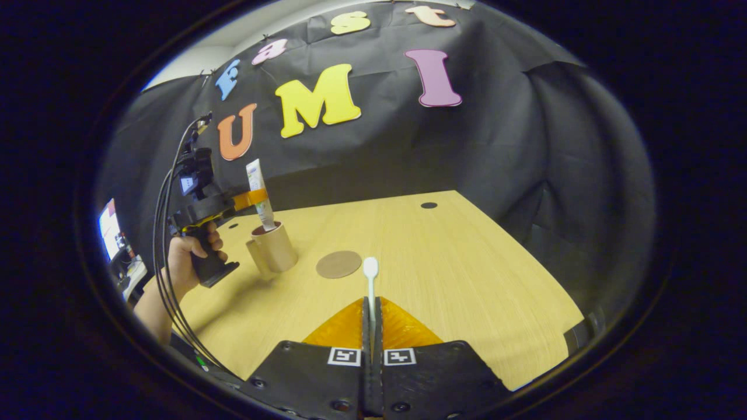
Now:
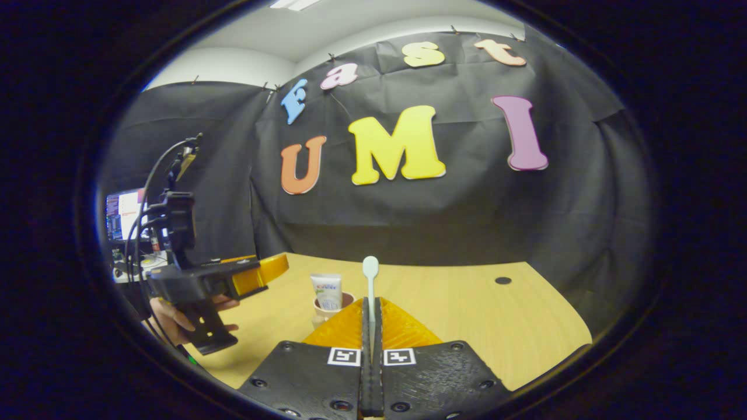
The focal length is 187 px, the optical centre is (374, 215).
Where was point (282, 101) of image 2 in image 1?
[217, 82]
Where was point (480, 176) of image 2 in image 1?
[393, 114]
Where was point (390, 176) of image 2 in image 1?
[313, 125]
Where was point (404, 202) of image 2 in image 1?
[327, 144]
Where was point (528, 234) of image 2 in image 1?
[449, 163]
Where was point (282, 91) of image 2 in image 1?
[217, 74]
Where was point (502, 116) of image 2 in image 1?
[414, 65]
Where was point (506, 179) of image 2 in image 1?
[419, 115]
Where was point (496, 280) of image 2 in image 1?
[422, 205]
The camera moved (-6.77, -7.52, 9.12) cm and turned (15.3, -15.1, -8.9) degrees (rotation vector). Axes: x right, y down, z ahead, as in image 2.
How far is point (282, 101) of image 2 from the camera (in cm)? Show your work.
Same point in image 1: (217, 82)
Lens distortion: too large to triangulate
Estimated depth ≈ 104.8 cm
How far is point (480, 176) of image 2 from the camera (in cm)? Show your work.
Same point in image 1: (393, 114)
Lens distortion: too large to triangulate
Estimated depth ≈ 52.6 cm
